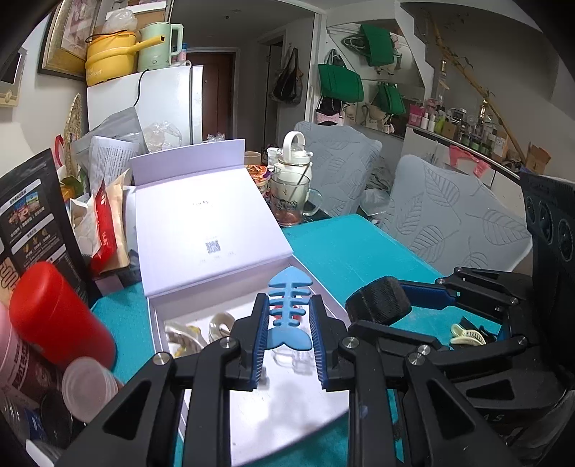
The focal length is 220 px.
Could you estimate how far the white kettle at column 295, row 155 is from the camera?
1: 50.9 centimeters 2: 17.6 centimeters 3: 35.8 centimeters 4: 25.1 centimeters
1
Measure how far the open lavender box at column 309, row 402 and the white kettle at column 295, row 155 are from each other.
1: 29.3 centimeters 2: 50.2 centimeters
2
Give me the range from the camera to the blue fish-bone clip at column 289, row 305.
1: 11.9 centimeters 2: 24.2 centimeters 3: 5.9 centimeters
1
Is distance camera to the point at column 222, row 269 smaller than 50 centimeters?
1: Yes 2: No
1
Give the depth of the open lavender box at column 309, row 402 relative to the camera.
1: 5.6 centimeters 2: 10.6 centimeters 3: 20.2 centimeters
3
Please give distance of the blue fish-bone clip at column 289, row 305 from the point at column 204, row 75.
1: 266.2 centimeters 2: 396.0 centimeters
2
